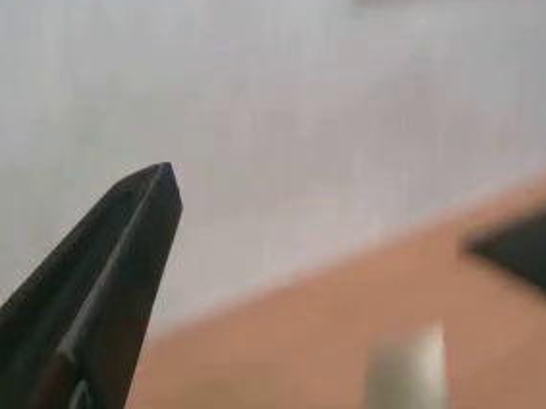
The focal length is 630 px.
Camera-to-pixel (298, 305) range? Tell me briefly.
Estimated at 674 mm.
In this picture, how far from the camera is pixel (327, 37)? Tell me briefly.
It's 651 mm away.
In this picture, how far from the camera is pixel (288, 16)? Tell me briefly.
It's roughly 619 mm from the lens.
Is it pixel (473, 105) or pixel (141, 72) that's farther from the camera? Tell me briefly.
Pixel (473, 105) is further.
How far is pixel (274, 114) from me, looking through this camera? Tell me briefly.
That's 655 mm.
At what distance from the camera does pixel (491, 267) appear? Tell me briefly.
704 mm, roughly.
